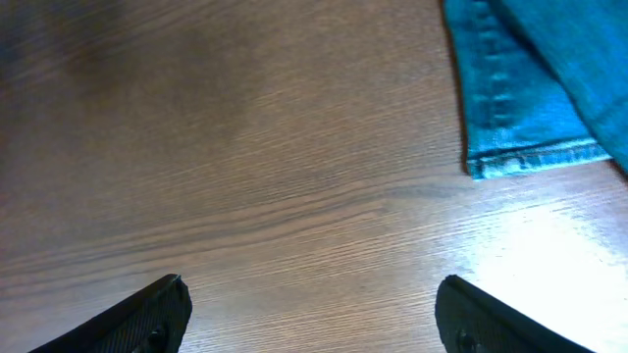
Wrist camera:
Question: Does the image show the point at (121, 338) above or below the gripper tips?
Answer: Below

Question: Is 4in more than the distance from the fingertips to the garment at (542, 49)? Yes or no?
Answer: No

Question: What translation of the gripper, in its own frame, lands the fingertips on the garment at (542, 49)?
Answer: 5.3in right, 2.4in up and 5.0in forward

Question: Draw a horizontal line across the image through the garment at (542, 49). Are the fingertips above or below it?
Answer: Below

